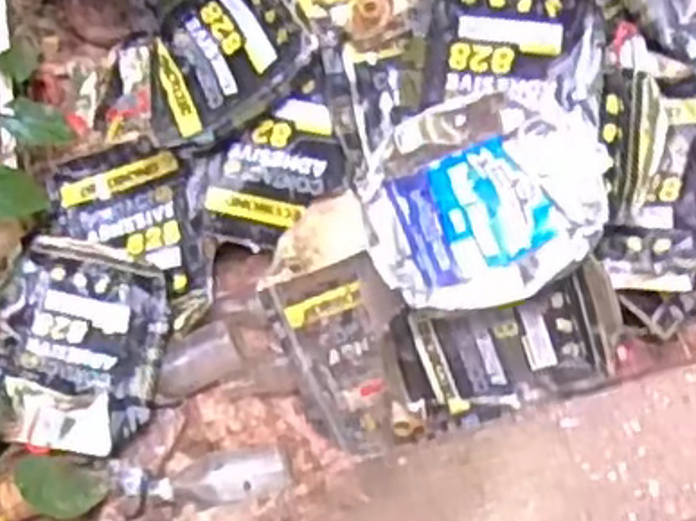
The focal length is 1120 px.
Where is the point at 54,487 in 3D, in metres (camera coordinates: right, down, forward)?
(-0.350, 0.271, 1.316)

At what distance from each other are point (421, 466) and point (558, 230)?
0.981ft

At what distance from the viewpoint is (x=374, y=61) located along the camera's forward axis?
1.313 metres

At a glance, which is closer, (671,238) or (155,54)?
(671,238)

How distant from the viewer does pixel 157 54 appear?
1.414 m

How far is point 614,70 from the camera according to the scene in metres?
1.273

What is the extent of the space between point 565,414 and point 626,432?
0.225 feet

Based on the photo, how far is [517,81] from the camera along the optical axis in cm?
128.2

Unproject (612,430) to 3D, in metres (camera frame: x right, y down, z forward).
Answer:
(0.289, 0.186, 1.229)

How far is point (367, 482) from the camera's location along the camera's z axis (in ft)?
3.957

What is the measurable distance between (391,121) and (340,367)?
296 mm

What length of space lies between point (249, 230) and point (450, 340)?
0.920 ft

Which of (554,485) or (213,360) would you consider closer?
(554,485)

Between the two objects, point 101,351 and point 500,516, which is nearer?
point 500,516

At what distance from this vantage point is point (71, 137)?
4.696 ft

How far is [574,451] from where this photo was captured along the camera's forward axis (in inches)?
48.07

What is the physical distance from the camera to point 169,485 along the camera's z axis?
1347mm

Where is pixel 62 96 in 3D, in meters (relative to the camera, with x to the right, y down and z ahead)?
(-0.380, -0.219, 1.483)

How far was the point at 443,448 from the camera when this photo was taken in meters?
1.216

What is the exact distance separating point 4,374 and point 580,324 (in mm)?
704

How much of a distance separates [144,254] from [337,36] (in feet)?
1.223
